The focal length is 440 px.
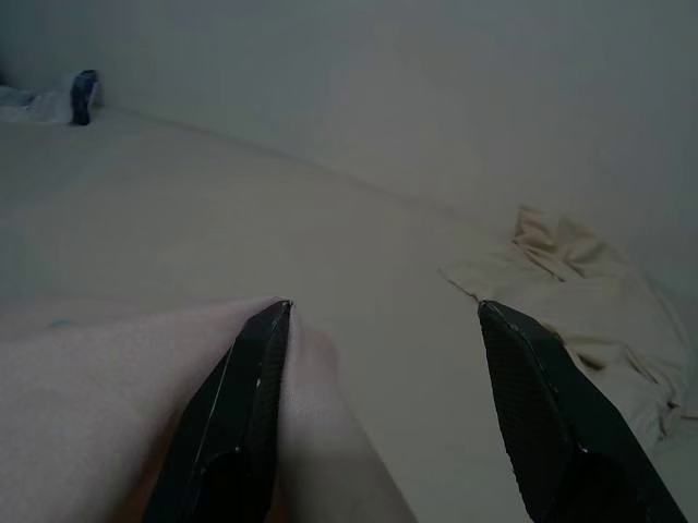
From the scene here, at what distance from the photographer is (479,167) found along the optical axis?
816 millimetres

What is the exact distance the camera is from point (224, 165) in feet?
2.845

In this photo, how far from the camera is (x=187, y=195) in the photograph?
777 mm

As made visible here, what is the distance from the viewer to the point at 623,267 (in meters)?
0.779

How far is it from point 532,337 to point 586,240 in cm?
81.0

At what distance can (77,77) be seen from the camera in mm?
990

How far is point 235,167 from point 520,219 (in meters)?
0.552

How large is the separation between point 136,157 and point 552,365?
36.02 inches

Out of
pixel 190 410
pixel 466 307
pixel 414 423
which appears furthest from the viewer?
pixel 466 307

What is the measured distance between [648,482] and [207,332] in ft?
0.258

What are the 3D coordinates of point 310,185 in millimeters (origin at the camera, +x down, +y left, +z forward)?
(-132, 74, 857)

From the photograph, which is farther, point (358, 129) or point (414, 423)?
point (358, 129)

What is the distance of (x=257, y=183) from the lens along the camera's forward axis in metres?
0.832

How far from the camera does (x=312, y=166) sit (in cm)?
92.0

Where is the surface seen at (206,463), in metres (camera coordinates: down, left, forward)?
(0.029, 0.020, 0.062)

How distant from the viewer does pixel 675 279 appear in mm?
798

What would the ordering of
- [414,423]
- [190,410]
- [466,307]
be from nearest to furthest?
1. [190,410]
2. [414,423]
3. [466,307]

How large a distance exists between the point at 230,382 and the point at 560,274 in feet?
2.594

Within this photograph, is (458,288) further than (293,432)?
Yes

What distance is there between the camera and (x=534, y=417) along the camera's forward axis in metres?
0.076

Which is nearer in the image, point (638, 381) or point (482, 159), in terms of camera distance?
point (638, 381)

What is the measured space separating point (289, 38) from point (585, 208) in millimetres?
618

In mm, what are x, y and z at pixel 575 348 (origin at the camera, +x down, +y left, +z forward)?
(131, -316, 619)
